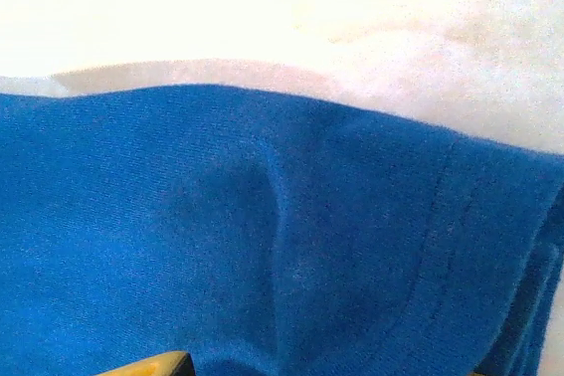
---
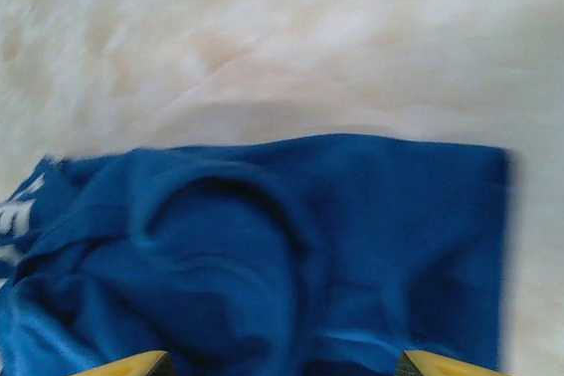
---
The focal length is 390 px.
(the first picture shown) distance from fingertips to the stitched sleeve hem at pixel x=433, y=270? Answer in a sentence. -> The straight-line distance between the gripper tips and the stitched sleeve hem at pixel x=433, y=270 is 0.043 m.
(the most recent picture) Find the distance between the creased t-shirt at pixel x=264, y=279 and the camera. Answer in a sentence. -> Seen from the camera, the creased t-shirt at pixel x=264, y=279 lies at a depth of 0.175 m.
